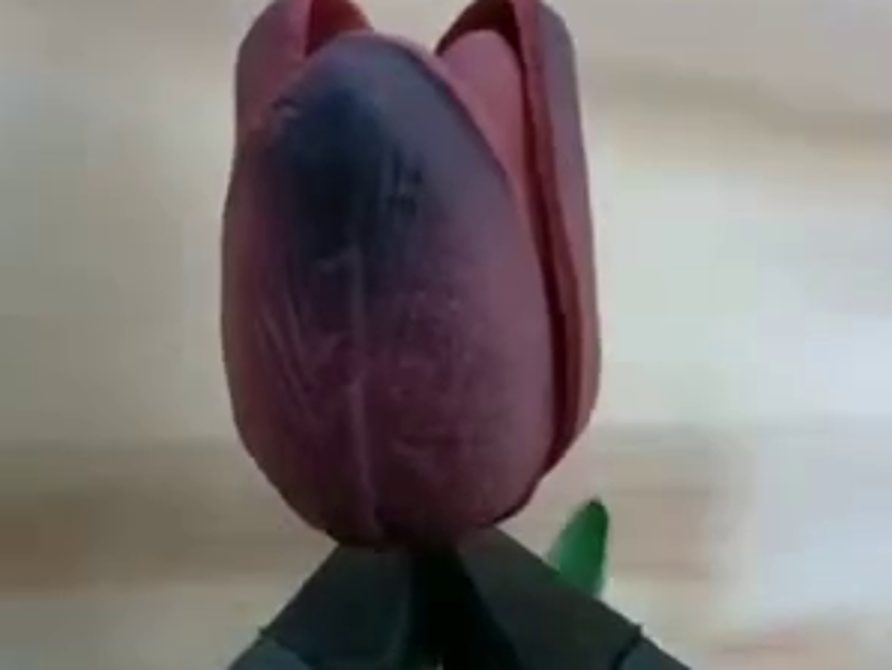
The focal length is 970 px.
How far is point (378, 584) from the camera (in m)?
0.084
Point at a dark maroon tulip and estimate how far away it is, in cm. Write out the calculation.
Position in the image: (402, 285)
Endpoints: (411, 46), (411, 542)
Size in pixels = 542 - 46 = 496 px
Real size: about 4.1 cm
Distance = focal length * real size / size in pixels = 970 * 4.1 / 496 = 8.0 cm
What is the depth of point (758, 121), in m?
0.166
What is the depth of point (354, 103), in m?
0.074
